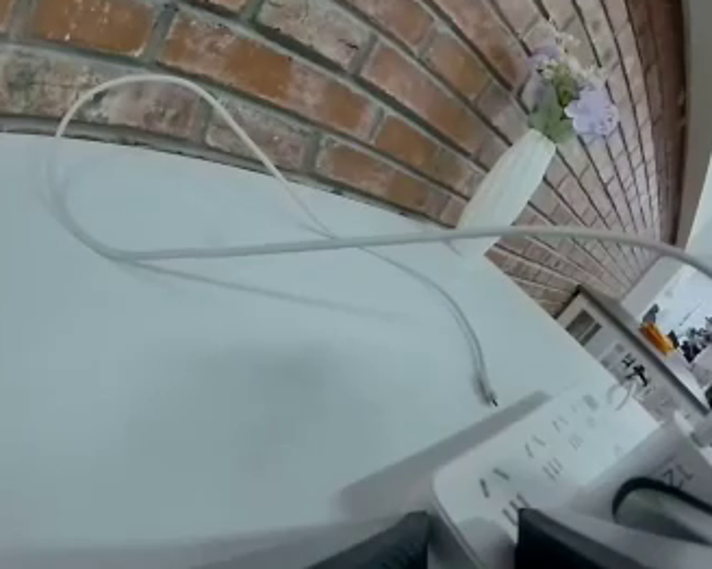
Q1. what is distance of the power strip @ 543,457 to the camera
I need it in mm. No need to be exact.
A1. Approx. 112mm.

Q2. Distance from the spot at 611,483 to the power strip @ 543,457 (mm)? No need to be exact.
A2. Approx. 32mm.

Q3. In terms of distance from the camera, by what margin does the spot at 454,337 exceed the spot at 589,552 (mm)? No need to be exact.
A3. Approx. 219mm.

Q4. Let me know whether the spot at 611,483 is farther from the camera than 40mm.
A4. Yes.

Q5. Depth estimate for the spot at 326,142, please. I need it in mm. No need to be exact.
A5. Approx. 399mm.

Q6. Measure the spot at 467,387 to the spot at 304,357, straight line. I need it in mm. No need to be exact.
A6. Approx. 113mm.

